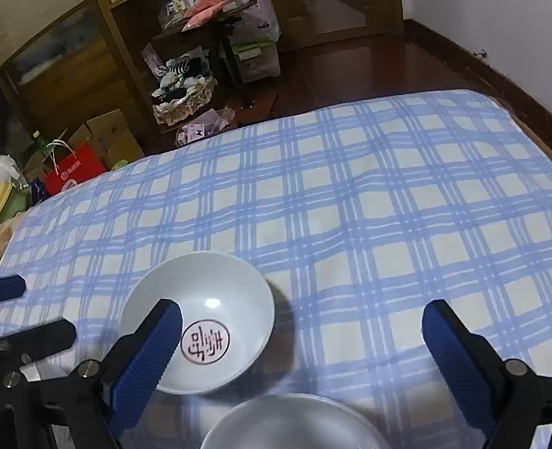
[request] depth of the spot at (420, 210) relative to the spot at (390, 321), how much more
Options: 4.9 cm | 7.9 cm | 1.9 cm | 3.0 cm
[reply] 4.9 cm
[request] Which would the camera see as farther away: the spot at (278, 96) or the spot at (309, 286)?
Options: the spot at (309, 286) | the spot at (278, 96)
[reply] the spot at (278, 96)
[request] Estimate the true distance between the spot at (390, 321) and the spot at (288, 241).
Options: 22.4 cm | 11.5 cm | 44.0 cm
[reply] 11.5 cm
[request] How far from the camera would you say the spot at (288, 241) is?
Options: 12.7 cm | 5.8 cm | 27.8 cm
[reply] 27.8 cm
